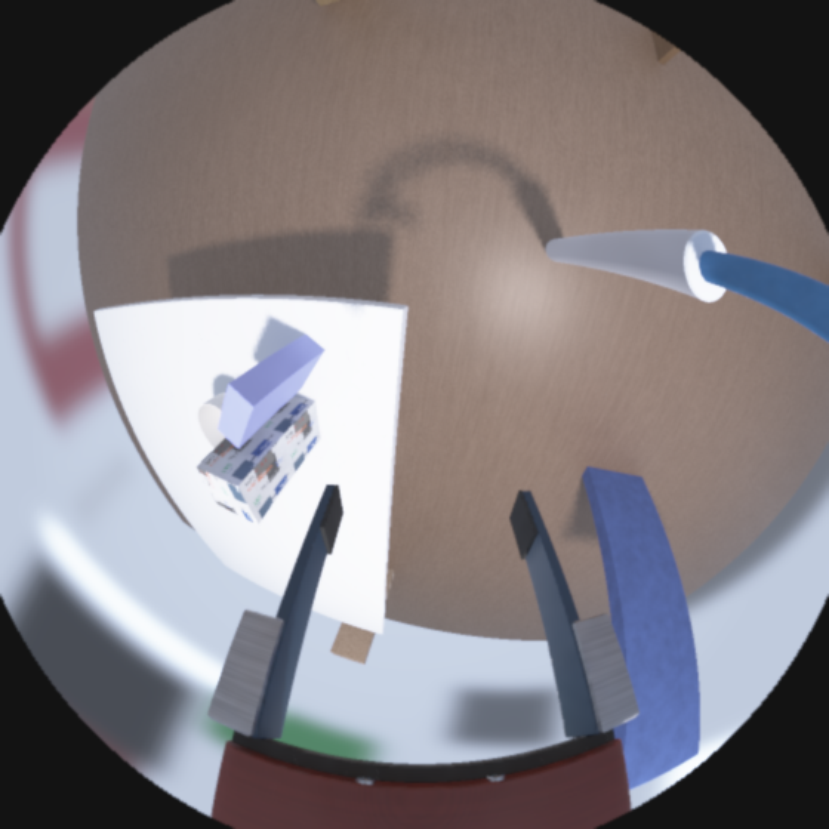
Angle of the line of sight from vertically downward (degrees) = 35
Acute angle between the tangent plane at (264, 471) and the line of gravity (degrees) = 0
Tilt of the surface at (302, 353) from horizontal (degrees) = 90
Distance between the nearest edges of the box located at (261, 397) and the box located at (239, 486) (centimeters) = 2
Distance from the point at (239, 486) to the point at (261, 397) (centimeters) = 11
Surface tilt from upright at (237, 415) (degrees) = 90
